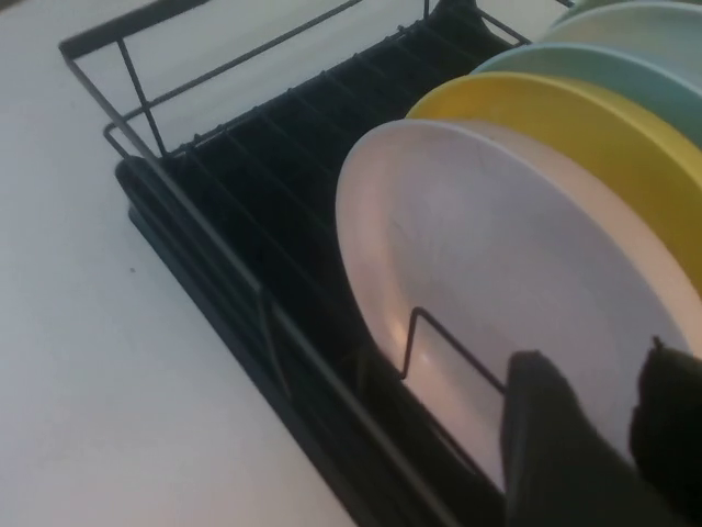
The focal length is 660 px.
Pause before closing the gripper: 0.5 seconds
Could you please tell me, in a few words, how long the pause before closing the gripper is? 0.5 seconds
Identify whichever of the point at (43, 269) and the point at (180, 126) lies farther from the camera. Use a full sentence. Comparing the point at (43, 269) with the point at (180, 126), the object at greater depth is the point at (180, 126).
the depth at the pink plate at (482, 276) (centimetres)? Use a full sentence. The camera is separated from the pink plate at (482, 276) by 24.6 cm.
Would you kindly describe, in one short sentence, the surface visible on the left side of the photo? It is a plain, pale surface.
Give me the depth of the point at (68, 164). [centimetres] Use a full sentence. The point at (68, 164) is at a depth of 49.4 cm.
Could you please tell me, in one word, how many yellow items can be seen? One
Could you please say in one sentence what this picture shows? Several plates in different colours stand upright in a black wire dish rack, with dark gripper fingers at the lower right.
